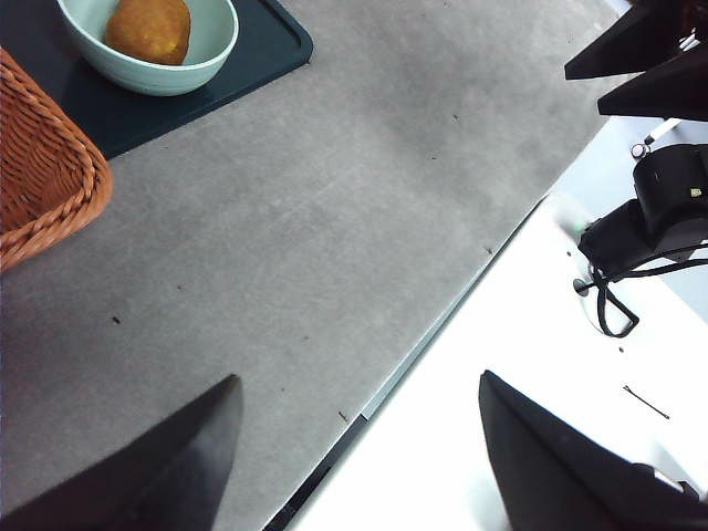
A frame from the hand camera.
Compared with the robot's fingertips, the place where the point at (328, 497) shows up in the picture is lower.
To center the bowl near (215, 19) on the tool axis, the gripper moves 11.6 cm to the left and 11.4 cm up.
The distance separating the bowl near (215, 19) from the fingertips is 37.1 cm.
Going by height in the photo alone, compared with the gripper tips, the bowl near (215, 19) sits higher.
